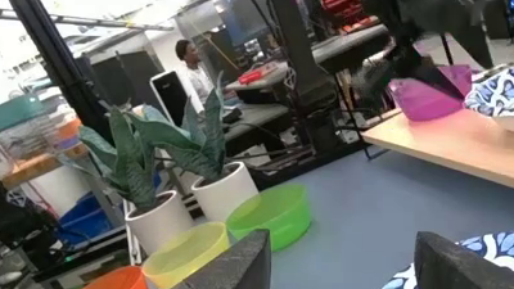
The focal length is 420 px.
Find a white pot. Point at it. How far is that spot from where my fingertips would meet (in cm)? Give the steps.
Where the fingertips would meet: at (345, 246), depth ≈ 10.9 cm
White pot: at (219, 195), depth ≈ 65.2 cm
Ahead = object depth − fingertip depth = 65.2 − 10.9 = 54.3 cm
Right of the fingertips ≈ -14.5 cm
Down from the fingertips ≈ 1.3 cm
Distance = √(ahead² + right² + down²) = √(54.3² + (-14.5)² + 1.3²) = 56.2 cm
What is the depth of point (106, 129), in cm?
71.7
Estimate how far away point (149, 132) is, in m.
0.620
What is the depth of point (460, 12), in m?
0.355
